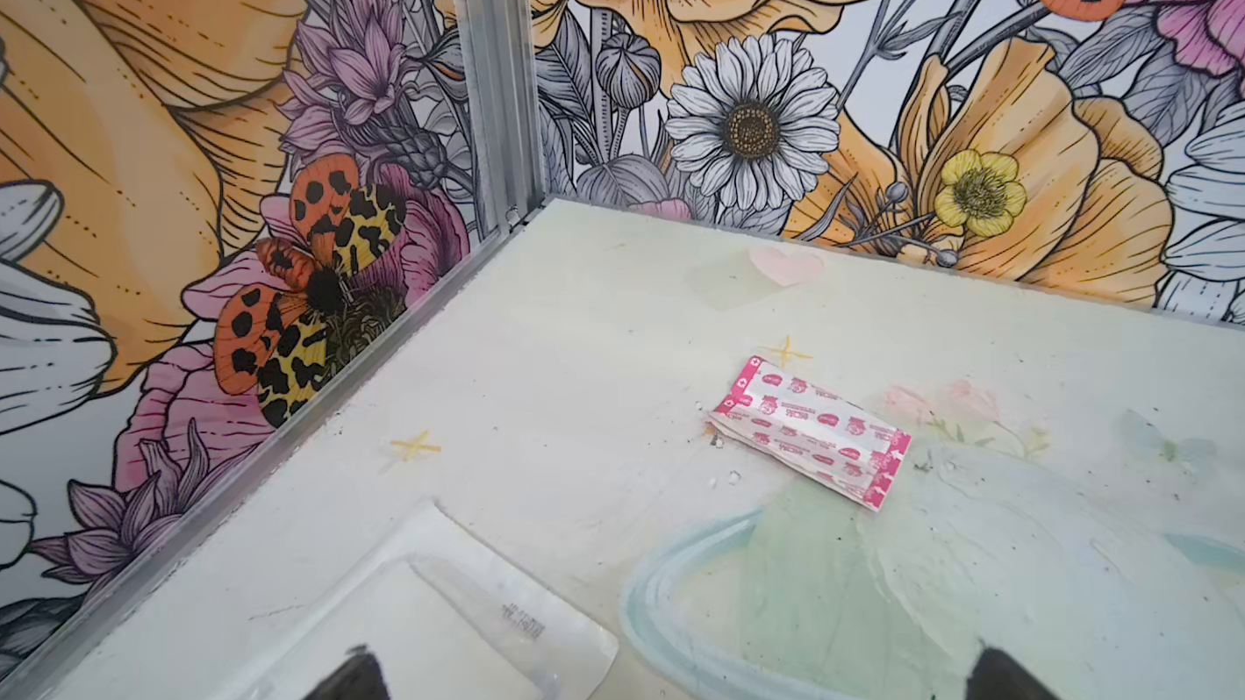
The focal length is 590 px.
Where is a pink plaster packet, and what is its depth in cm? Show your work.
Pixel: (780, 413)
Opposite edges: (731, 388), (895, 474)
Size in pixels = √((895 − 731)² + (474 − 388)²) = 185 px
Real size ≈ 8.8 cm
Depth = focal length × real size / size in pixels = 590 × 8.8 / 185 = 28.1 cm
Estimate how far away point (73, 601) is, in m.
0.25
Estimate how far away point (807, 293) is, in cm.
38.5
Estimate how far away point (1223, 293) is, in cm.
40.8
